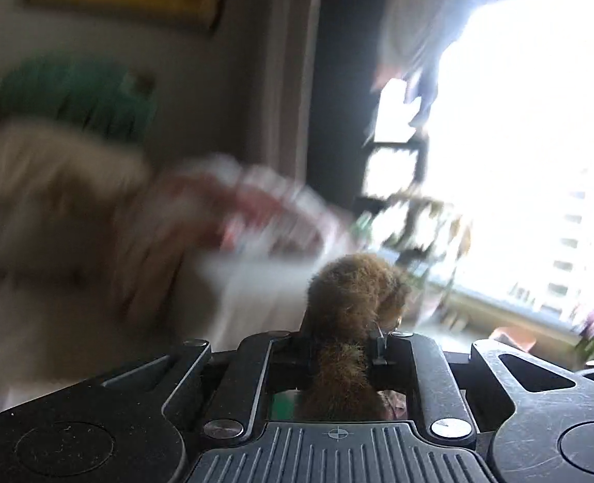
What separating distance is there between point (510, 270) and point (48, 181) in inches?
109.60

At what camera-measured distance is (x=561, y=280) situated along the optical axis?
216.7 cm

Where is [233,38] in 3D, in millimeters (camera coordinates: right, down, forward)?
(-243, -710, 1221)

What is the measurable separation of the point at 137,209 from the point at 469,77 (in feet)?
9.280

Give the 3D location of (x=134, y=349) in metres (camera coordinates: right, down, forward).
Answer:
(-0.303, 0.200, 0.651)

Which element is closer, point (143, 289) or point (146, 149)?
point (143, 289)

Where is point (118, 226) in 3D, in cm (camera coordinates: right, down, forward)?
(-39.6, -2.8, 78.7)

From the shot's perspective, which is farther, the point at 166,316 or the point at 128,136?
the point at 128,136

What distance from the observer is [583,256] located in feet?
6.680

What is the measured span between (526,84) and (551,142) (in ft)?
1.609

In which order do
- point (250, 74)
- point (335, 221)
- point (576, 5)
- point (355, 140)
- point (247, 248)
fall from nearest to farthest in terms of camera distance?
point (247, 248) < point (335, 221) < point (250, 74) < point (355, 140) < point (576, 5)

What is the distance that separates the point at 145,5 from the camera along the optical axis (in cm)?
105.8

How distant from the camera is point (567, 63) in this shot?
2.007 m

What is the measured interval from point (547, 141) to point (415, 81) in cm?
108.4

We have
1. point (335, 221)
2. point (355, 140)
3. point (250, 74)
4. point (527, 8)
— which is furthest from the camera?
point (527, 8)

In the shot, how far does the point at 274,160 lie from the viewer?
1.009 m

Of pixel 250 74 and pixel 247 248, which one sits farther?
pixel 250 74

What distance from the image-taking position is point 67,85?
82.6cm

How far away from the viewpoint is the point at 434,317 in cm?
251.3

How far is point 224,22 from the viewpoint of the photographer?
1194 millimetres

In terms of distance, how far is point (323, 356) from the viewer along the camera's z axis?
101 millimetres

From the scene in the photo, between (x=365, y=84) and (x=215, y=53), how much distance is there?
0.530 m

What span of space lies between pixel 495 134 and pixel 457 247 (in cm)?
94.2
